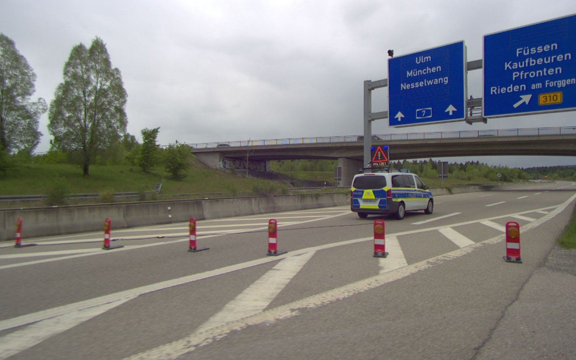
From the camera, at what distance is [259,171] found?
251 feet

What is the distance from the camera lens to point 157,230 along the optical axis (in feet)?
37.8

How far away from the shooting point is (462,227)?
37.8 ft

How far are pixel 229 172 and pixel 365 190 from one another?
53.1 meters

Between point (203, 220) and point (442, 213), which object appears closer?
point (203, 220)

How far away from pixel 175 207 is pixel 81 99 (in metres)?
26.9

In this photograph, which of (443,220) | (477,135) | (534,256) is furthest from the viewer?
(477,135)

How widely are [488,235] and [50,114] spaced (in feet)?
124

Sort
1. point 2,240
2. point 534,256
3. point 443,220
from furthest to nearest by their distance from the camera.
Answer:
point 443,220
point 2,240
point 534,256

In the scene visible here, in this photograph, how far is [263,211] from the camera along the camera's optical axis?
703 inches

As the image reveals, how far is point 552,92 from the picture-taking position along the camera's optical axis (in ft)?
65.2

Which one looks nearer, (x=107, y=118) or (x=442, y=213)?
(x=442, y=213)

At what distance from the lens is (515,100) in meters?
21.0

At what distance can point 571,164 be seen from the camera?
28.8 ft

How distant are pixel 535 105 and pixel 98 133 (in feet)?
120

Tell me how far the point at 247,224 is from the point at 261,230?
1876mm

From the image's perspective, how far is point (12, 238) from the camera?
9804 millimetres

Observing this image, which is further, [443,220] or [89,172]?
[89,172]

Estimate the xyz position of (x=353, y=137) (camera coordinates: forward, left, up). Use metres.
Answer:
(58.82, -11.12, 6.98)

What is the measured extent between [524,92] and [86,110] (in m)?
39.0

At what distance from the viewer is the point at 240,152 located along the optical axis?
67939 mm

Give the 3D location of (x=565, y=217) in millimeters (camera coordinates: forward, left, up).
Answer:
(14048, -10988, -1430)

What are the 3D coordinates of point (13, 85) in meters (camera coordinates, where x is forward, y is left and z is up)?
(32.38, 26.58, 8.76)
